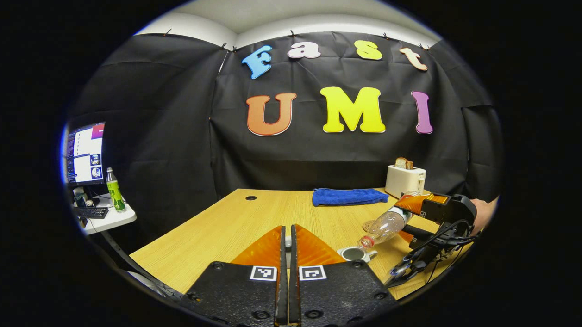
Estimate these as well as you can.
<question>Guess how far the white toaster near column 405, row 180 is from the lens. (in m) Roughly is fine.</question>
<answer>About 0.49 m.</answer>
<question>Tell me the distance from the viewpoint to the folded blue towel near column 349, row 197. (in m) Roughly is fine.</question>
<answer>0.58 m, roughly.</answer>
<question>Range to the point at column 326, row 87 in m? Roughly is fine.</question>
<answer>It's about 0.70 m away.</answer>
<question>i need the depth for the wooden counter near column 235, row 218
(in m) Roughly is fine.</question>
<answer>Maybe 0.43 m.</answer>
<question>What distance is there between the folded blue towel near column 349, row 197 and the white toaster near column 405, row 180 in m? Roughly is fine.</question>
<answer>Just about 0.27 m.</answer>
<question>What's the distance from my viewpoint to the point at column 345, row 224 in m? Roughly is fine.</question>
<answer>The camera is 0.41 m from the point at column 345, row 224.</answer>
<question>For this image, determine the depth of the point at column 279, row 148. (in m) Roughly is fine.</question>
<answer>0.76 m from the camera.</answer>
